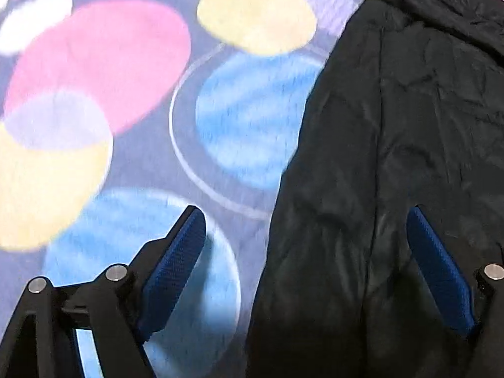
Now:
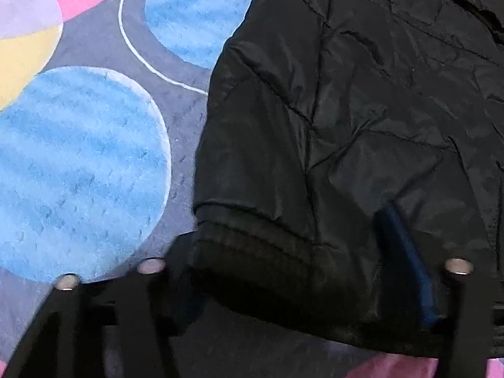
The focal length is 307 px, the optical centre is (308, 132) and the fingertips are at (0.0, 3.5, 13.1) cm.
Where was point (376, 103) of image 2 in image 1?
[428, 218]
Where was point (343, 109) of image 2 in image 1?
[399, 231]
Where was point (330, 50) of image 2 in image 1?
[386, 172]
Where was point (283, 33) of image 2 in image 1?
[340, 163]
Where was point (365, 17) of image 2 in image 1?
[416, 116]
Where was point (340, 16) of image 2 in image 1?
[393, 125]
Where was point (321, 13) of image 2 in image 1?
[375, 125]
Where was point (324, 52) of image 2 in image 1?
[380, 174]
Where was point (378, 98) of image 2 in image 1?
[430, 213]
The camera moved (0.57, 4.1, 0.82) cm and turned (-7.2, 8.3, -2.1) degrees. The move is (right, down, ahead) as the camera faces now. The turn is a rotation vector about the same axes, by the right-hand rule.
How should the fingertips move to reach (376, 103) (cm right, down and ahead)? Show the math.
Match in image 1: (428, 218)
Lens distortion: too large to triangulate
Depth by eye ≈ 14.8 cm
Right of the camera = (x - centre x) × depth / focal length = (376 - 308) × 14.8 / 307 = 3.3 cm
Down from the camera = (y - centre y) × depth / focal length = (103 - 132) × 14.8 / 307 = -1.4 cm
Offset = (right, down, depth) - fingertips = (3.3, -1.4, 14.8) - (0.0, 3.5, 13.1) = (3.3, -4.9, 1.7) cm
If I closed now, would that point be between the fingertips? no
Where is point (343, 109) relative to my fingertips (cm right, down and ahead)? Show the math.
Match in image 1: (399, 231)
Lens distortion: too large to triangulate
Depth by eye ≈ 13.9 cm
Right of the camera = (x - centre x) × depth / focal length = (343 - 308) × 13.9 / 307 = 1.6 cm
Down from the camera = (y - centre y) × depth / focal length = (109 - 132) × 13.9 / 307 = -1.0 cm
Offset = (right, down, depth) - fingertips = (1.6, -1.0, 13.9) - (0.0, 3.5, 13.1) = (1.6, -4.5, 0.8) cm
If I closed now, would that point be between the fingertips? no
